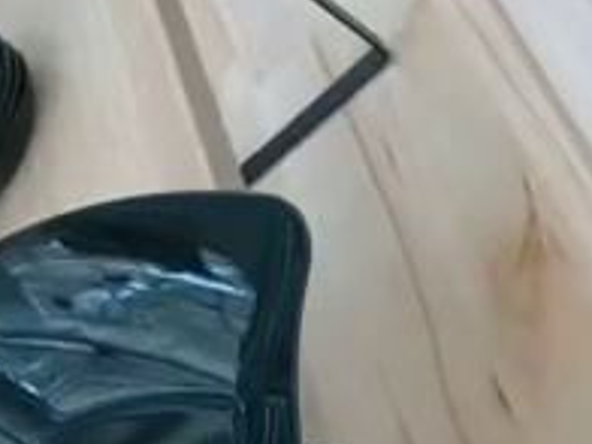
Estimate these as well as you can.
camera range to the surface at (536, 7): 0.371 m
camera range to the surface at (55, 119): 0.271 m
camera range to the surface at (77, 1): 0.285 m
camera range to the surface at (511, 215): 0.346 m
